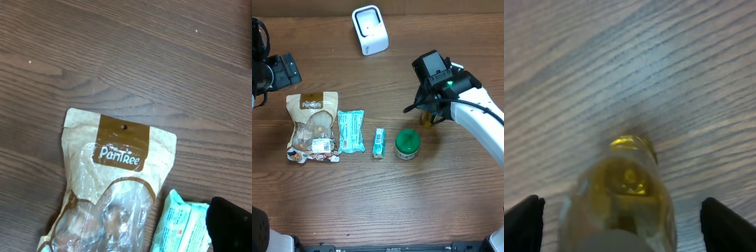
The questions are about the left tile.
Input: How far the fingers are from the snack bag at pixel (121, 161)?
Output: around 19.2 centimeters
